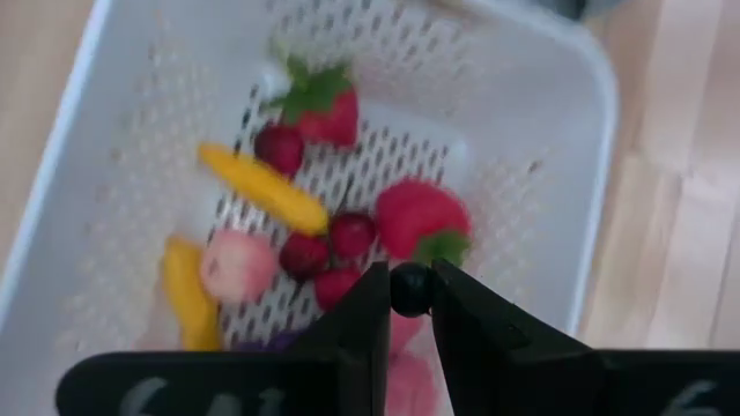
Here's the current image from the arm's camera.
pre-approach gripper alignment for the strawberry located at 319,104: 3.4 centimetres to the left, 4.3 centimetres up.
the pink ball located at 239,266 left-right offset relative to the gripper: 6.6 centimetres to the left.
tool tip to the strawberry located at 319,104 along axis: 7.3 centimetres.
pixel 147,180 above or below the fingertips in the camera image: Above.
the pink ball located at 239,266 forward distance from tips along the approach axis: 4.2 centimetres.
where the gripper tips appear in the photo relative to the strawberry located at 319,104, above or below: Below.
